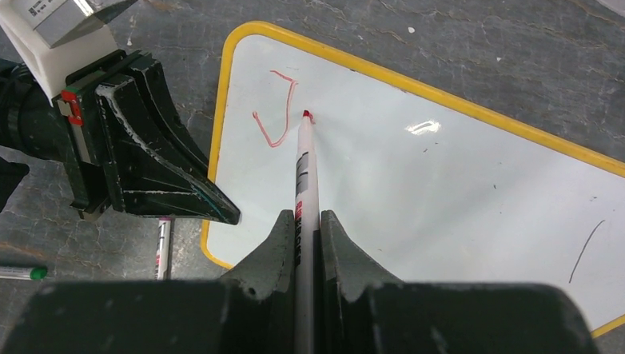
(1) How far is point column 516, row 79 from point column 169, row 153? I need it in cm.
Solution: Somewhere around 34.9 centimeters.
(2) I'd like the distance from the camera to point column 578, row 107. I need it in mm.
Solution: The depth is 361 millimeters.
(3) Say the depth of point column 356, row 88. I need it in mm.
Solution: I'd say 177 millimeters.
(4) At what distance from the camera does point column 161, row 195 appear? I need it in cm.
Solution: Around 24.4 centimeters.
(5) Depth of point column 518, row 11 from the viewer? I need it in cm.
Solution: About 37.1 centimeters from the camera.
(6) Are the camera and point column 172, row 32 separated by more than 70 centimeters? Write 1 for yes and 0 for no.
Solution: 0
